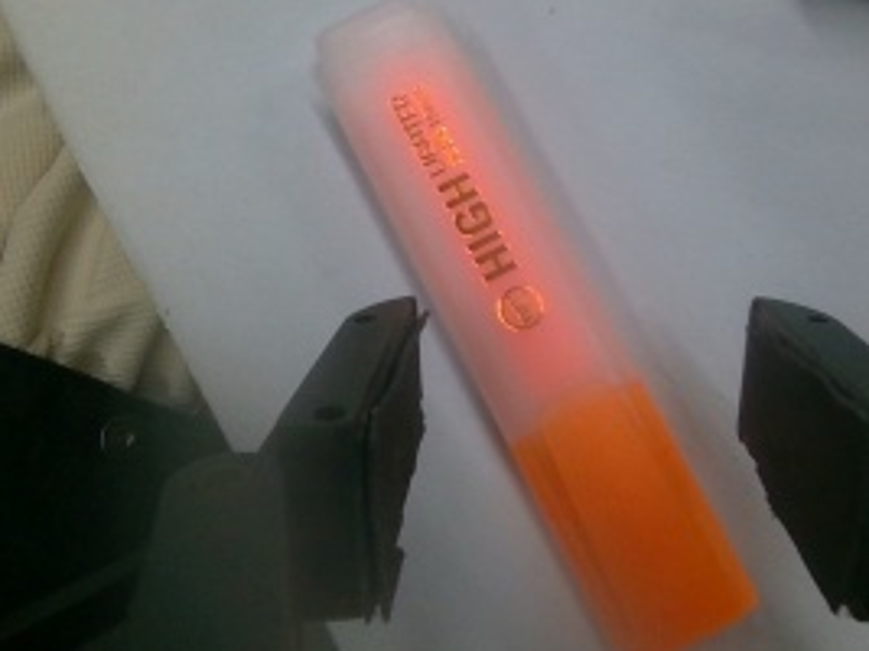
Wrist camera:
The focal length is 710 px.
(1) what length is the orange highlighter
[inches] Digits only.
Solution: 4.9
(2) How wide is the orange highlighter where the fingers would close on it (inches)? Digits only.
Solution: 1.0
